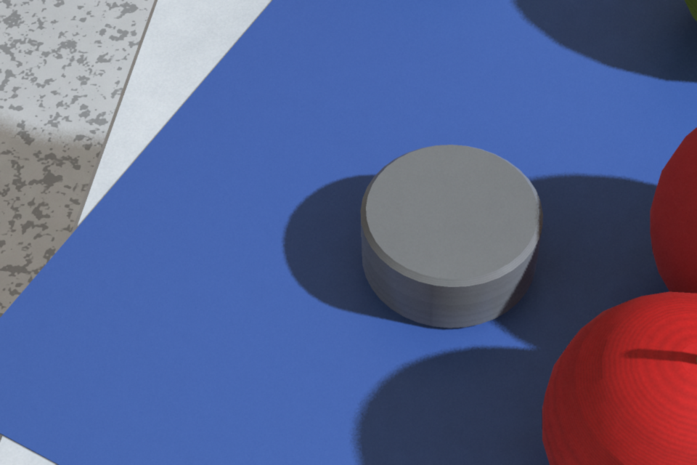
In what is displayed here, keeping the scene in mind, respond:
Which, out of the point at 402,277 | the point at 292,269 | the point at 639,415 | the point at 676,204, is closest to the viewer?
the point at 639,415

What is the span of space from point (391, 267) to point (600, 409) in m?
0.078

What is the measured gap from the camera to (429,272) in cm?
31.7

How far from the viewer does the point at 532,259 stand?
0.326 m

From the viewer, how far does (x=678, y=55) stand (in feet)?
1.293

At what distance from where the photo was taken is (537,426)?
31.3 cm

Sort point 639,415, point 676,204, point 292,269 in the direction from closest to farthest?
point 639,415 → point 676,204 → point 292,269

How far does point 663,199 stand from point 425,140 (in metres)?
0.092

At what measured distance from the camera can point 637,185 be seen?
1.185 feet

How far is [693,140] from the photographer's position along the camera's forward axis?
302 millimetres

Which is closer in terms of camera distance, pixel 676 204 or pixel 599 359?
pixel 599 359

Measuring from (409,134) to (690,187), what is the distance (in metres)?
0.106

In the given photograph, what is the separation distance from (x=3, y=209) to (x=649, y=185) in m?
0.902

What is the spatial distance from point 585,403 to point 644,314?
0.025m

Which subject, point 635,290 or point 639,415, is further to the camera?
point 635,290

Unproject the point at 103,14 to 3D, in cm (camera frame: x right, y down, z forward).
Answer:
(-26.7, -23.8, 132.5)

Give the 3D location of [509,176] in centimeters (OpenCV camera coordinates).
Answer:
(4.4, -1.5, 33.6)

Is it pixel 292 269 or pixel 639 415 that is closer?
pixel 639 415

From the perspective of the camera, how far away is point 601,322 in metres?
0.276

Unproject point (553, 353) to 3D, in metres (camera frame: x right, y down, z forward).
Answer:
(0.055, 0.032, 0.327)

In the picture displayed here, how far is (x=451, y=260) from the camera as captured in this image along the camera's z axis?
31.9cm

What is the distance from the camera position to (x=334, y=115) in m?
0.382

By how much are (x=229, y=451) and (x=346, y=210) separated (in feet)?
0.276
